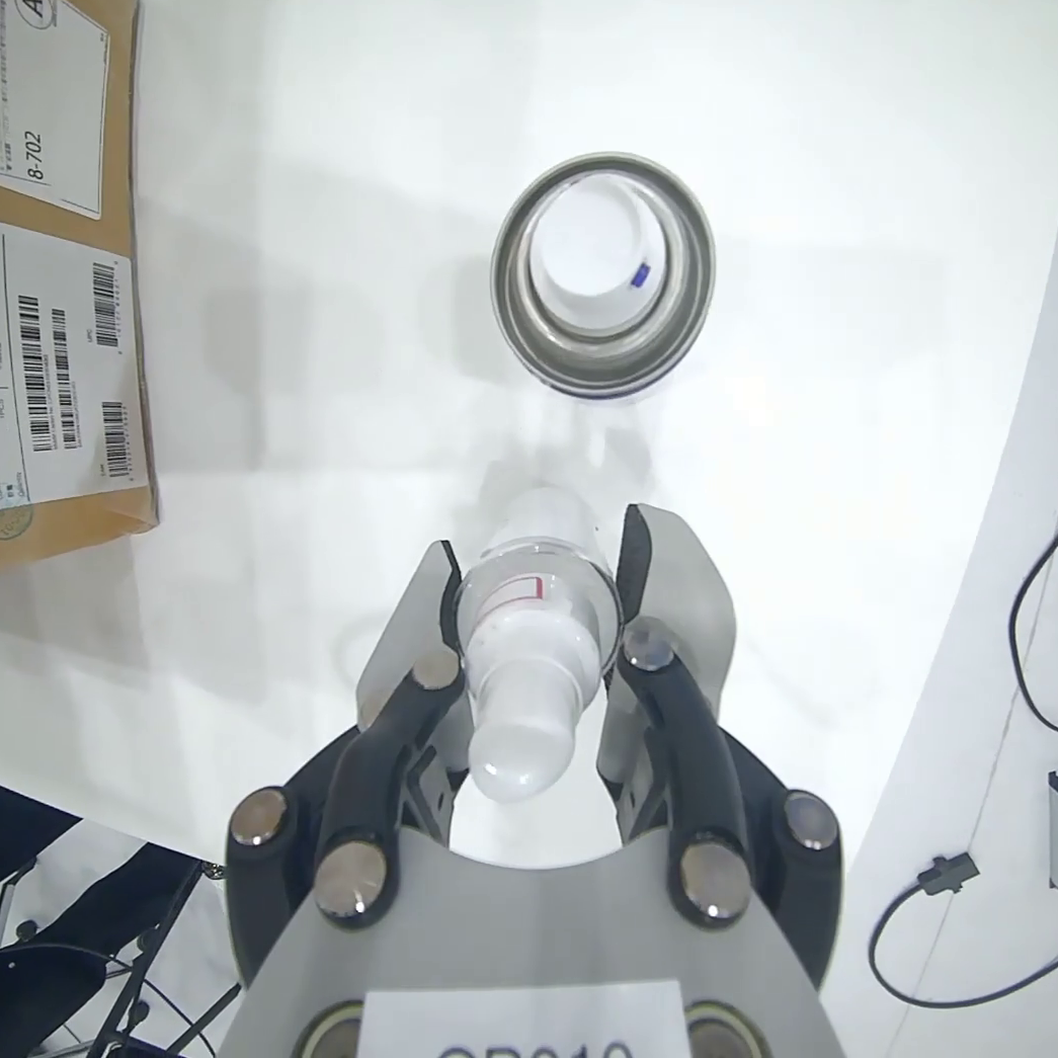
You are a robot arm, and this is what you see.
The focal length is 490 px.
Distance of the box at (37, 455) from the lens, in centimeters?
17.5 centimeters.
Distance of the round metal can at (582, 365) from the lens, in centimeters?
9.3 centimeters.
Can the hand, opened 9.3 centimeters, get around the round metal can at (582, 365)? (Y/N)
Y.
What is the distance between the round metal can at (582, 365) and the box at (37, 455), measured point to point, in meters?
0.220 meters.
